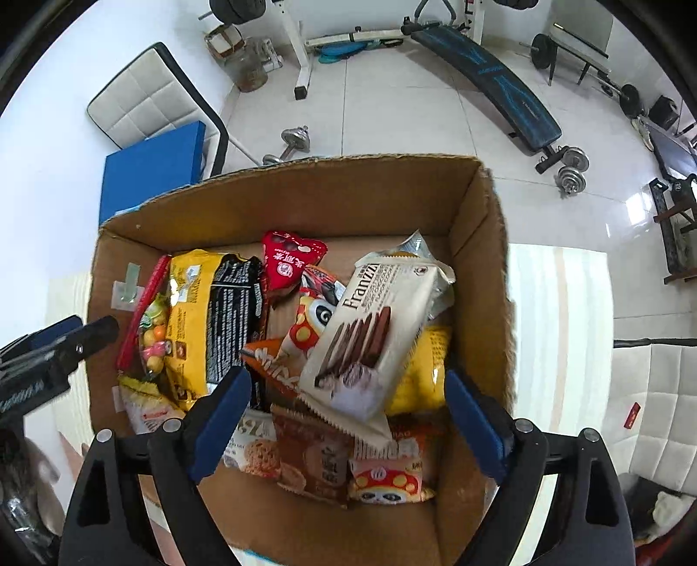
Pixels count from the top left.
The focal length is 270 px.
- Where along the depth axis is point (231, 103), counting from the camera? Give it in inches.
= 44.3
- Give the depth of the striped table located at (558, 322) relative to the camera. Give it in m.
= 0.197
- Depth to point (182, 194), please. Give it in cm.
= 14.8
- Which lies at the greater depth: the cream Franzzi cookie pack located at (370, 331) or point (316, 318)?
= point (316, 318)
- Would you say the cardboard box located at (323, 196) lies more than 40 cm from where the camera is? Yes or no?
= no
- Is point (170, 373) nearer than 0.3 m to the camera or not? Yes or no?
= yes
